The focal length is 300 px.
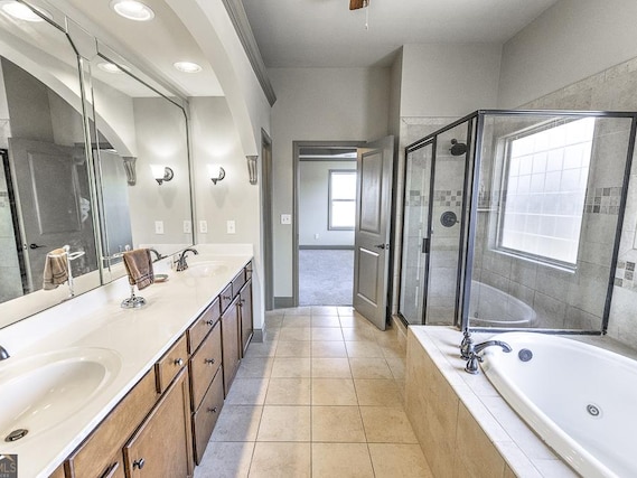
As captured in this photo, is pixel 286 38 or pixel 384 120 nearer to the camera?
pixel 286 38

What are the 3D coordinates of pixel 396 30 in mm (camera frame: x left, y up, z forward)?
(-696, 1870, 2721)

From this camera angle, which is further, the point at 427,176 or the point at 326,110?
the point at 326,110

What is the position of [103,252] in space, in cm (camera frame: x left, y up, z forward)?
(118, -7, 158)

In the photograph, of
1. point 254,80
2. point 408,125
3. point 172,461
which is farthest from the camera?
point 408,125

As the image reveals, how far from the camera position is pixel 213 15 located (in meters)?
1.49

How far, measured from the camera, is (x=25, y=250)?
43.3 inches

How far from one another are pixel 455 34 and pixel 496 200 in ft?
5.24

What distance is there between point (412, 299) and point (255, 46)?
8.81 ft

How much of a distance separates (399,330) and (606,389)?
5.26 ft

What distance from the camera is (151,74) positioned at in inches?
81.7

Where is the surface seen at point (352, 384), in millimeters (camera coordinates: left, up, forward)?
(-251, -1113, 2300)

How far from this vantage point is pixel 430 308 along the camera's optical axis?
279 cm

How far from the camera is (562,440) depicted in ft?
3.44

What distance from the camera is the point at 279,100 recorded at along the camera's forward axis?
3.44 m

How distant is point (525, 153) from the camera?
8.34 feet

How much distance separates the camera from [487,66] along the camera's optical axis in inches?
121

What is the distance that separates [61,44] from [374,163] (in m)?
2.65

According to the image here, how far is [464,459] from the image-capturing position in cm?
127

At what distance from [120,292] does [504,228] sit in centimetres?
302

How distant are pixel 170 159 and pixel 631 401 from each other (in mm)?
3181

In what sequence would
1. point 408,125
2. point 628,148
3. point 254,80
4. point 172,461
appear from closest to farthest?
point 172,461 < point 628,148 < point 254,80 < point 408,125
